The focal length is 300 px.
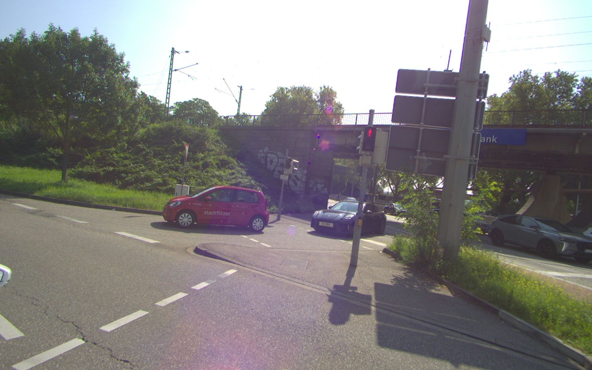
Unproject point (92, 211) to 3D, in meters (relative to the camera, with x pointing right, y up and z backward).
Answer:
(-7.33, -0.65, -10.92)

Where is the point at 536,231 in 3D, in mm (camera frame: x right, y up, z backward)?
(10369, -1571, -13174)

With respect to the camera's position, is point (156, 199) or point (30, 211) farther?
point (156, 199)

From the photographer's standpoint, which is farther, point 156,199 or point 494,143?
point 494,143

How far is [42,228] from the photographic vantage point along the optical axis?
276 inches

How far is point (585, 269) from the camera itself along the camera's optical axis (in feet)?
35.3

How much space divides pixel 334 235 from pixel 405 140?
5626 mm

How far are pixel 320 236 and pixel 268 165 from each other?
1547 centimetres

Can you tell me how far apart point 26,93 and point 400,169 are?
57.4 ft

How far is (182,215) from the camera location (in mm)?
9530

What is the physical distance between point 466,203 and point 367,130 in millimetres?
2937

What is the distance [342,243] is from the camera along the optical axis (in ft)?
34.5

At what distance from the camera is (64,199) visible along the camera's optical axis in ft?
41.0

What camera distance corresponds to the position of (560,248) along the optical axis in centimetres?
1202

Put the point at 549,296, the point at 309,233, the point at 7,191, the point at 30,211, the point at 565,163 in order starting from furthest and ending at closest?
the point at 565,163
the point at 7,191
the point at 309,233
the point at 30,211
the point at 549,296

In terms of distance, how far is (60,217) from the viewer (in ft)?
29.0

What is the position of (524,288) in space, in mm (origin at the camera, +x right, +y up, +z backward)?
(3776, -1515, -5050)

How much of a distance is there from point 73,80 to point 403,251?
55.0 ft

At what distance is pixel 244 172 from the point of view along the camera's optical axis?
21762 millimetres

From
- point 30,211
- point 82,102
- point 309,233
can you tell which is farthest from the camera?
point 82,102

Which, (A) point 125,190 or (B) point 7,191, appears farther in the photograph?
(A) point 125,190

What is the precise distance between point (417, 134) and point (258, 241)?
17.1 ft

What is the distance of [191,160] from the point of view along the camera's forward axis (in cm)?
2175
